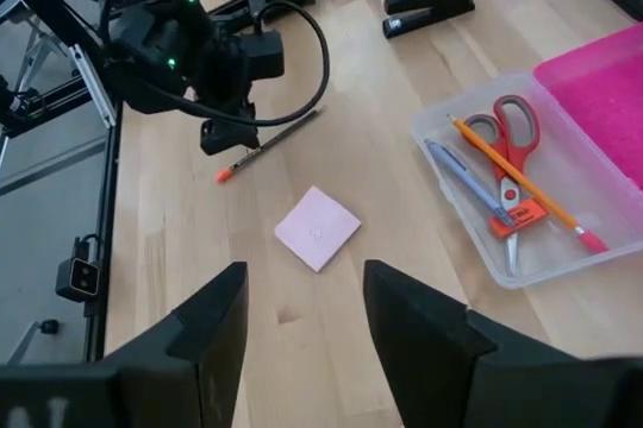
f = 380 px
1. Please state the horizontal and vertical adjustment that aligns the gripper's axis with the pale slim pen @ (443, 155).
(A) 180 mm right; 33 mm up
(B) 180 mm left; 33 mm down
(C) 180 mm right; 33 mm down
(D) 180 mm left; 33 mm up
C
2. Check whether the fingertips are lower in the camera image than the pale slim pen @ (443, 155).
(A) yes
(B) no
A
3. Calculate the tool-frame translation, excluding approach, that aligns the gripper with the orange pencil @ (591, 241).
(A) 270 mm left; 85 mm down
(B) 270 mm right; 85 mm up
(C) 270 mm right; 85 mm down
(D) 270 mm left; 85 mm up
C
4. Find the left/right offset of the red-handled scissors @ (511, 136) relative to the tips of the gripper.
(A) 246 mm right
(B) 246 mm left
A
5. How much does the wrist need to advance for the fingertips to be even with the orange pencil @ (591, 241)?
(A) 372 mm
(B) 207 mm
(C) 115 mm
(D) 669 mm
B
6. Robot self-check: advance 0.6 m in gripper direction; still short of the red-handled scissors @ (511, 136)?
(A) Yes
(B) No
B
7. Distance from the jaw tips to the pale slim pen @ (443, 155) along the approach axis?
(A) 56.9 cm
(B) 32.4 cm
B
